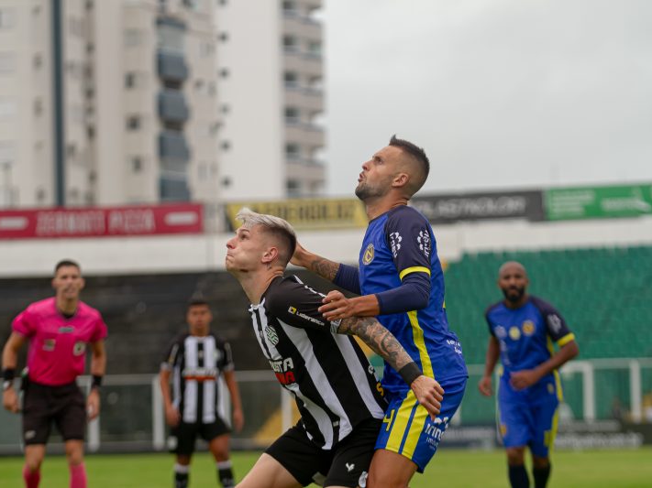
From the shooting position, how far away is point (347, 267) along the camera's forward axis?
24.0 ft

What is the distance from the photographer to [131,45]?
253 ft

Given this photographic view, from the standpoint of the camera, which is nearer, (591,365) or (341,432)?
(341,432)

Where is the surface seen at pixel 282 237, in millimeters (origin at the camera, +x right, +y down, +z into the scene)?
(-236, -35, 6852)

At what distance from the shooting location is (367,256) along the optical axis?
678 cm

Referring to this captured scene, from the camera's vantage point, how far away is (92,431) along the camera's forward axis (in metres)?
27.5

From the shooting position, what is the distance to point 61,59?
6855 centimetres

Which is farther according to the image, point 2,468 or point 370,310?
point 2,468

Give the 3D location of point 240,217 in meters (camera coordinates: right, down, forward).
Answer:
(-0.48, -0.15, 6.98)

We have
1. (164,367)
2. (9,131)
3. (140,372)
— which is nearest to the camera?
(164,367)

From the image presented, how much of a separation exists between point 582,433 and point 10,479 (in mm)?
12196

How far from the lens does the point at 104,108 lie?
2930 inches

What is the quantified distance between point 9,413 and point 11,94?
4296cm

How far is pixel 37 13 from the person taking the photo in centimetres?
6786

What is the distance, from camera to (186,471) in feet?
43.6

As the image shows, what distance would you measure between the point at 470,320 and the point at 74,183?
39447 mm

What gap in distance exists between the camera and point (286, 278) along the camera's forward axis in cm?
681

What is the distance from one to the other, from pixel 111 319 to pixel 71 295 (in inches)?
1050

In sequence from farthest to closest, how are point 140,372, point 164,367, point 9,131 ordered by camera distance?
point 9,131
point 140,372
point 164,367

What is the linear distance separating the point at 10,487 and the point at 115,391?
10036mm

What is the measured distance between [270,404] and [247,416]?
577mm

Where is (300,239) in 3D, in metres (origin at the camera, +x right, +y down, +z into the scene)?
(-0.84, -0.15, 40.88)

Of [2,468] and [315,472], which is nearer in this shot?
[315,472]
